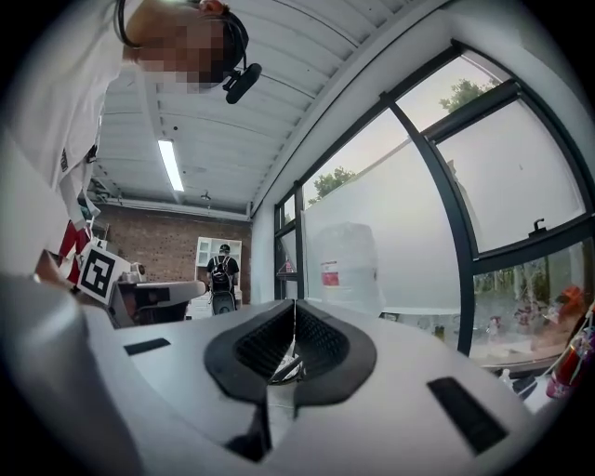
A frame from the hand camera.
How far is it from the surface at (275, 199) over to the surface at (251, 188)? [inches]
My estimate is 22.7 in.

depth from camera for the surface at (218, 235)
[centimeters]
318.9 cm or so.

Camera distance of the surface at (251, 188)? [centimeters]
277.8 cm from the camera.

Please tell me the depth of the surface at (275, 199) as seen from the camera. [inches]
The depth is 109.3 in.

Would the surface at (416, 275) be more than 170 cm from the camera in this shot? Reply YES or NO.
NO

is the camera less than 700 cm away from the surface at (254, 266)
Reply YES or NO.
YES

